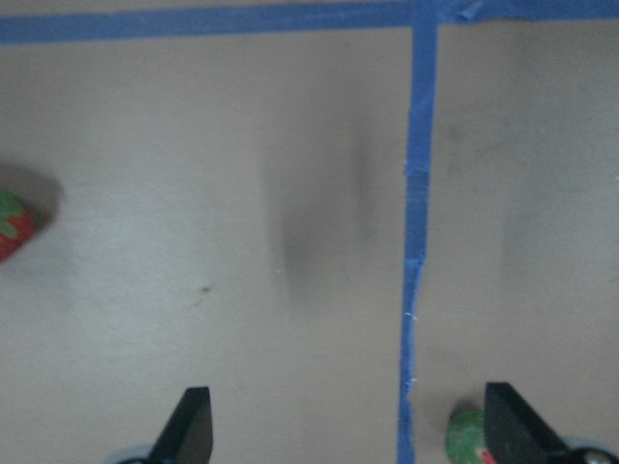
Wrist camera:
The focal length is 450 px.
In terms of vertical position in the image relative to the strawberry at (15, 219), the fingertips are further down.
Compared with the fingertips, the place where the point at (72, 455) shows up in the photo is lower.
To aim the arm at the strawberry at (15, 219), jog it 121 millimeters left and 62 millimeters up.
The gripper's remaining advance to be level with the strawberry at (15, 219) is 9 millimeters.
